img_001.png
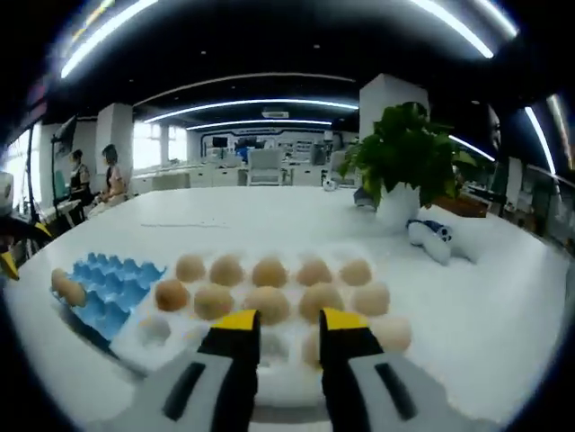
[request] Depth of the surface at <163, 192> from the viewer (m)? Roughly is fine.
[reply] 1.0 m.
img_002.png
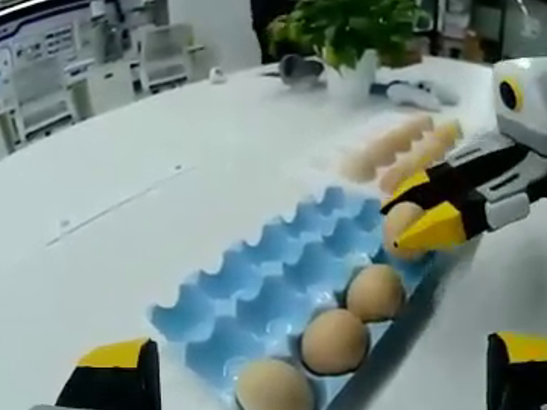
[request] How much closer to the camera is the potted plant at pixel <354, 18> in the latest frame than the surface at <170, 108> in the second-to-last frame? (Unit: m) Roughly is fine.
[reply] 3.1 m.
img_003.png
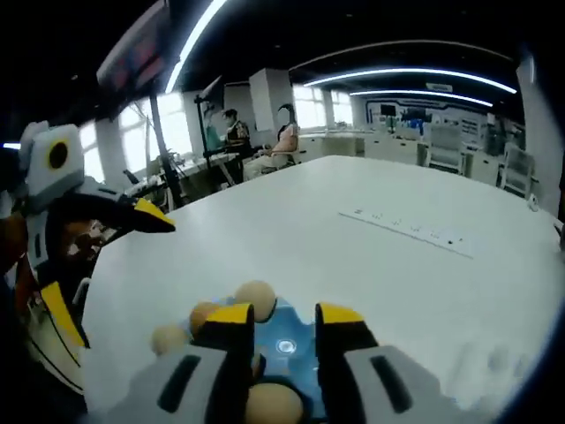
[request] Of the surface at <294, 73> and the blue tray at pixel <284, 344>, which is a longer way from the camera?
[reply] The surface at <294, 73>.
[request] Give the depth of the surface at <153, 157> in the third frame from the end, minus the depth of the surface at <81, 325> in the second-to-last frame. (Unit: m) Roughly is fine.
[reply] 4.1 m.
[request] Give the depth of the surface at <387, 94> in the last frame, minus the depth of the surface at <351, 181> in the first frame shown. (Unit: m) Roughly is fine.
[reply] 2.0 m.
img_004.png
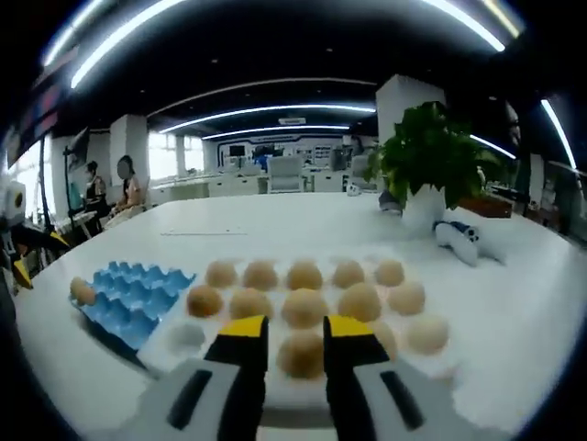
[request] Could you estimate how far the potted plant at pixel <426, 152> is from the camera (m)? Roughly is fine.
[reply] 0.3 m.
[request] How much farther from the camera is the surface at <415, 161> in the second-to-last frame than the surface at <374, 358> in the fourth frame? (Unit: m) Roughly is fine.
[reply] 1.8 m.
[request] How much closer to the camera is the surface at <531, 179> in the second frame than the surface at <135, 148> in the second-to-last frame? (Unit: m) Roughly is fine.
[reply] 2.7 m.
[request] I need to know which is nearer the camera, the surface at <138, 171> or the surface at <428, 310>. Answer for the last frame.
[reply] The surface at <428, 310>.
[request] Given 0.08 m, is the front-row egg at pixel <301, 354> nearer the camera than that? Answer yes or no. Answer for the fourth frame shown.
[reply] No.
